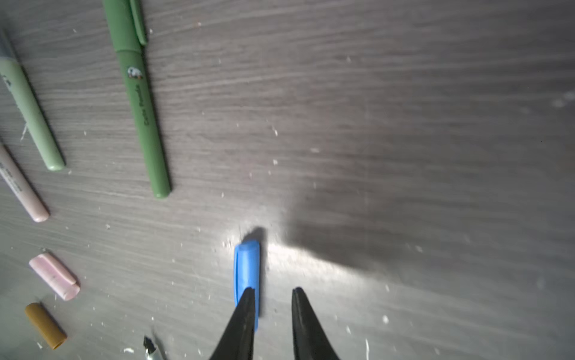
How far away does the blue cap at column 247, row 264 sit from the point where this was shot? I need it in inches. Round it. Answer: 5 inches
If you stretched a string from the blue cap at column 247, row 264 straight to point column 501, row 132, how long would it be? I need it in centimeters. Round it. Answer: 12 centimeters
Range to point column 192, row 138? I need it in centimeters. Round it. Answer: 12 centimeters
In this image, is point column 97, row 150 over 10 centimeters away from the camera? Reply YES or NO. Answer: YES
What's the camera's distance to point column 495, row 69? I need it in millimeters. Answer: 72 millimeters
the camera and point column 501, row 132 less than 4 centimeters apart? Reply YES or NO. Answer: NO
